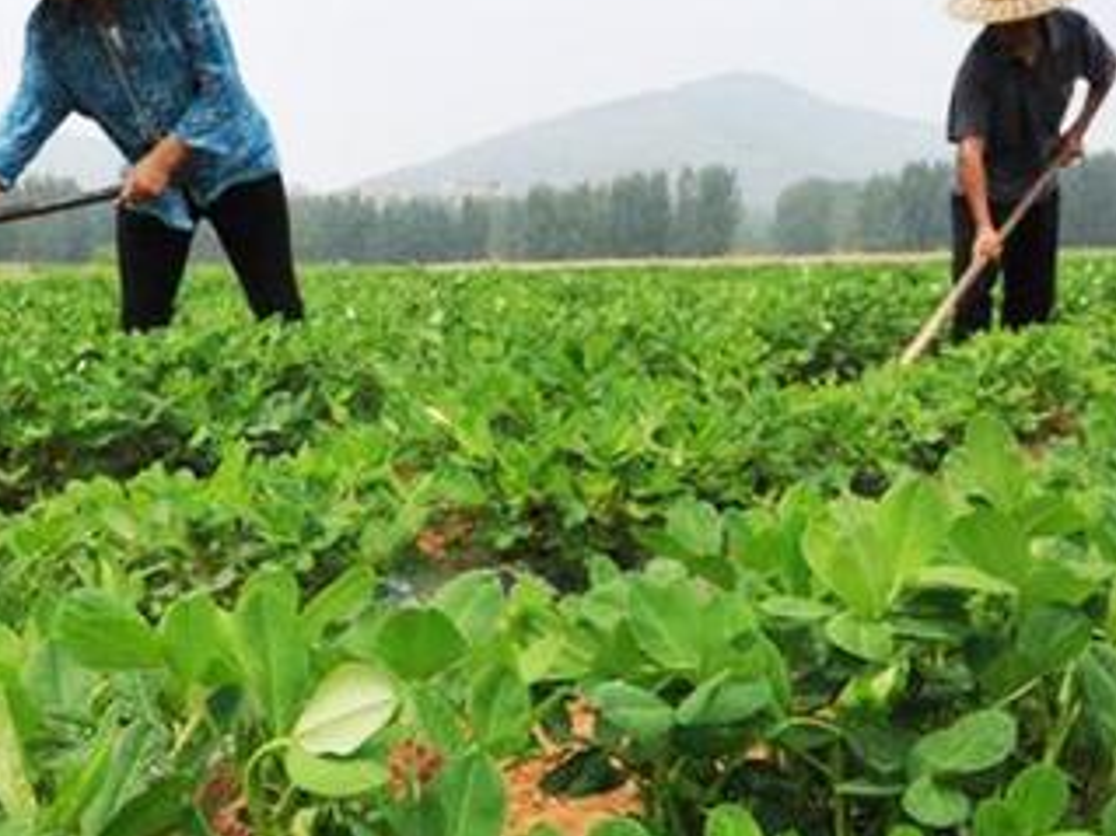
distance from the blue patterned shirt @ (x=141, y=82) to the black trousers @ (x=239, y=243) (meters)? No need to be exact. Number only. 0.4
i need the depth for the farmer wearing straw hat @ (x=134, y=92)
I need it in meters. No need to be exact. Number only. 3.1
